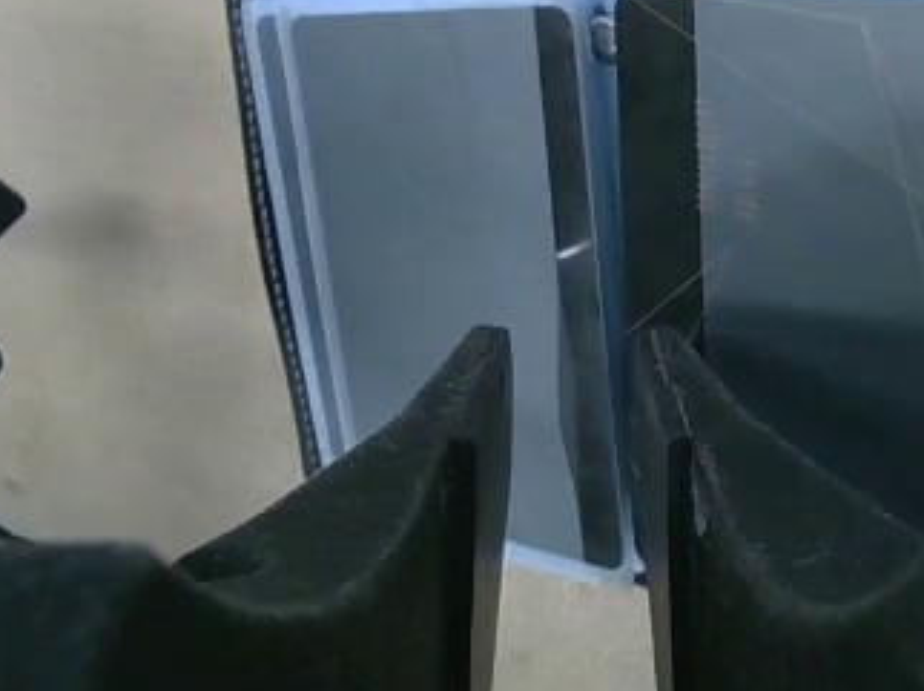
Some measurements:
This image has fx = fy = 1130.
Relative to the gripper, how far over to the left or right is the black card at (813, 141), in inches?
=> right by 1
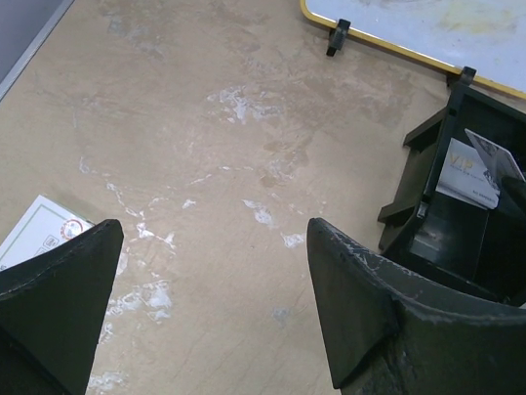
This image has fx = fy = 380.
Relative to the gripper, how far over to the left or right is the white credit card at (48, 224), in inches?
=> left by 6
